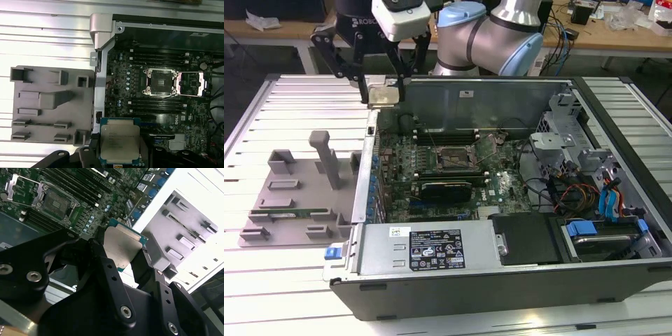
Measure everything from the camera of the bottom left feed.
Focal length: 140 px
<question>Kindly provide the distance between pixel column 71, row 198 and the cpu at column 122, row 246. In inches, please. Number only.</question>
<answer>10.0</answer>
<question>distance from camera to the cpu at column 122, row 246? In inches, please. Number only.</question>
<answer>5.7</answer>
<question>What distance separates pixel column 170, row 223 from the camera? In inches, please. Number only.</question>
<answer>14.8</answer>
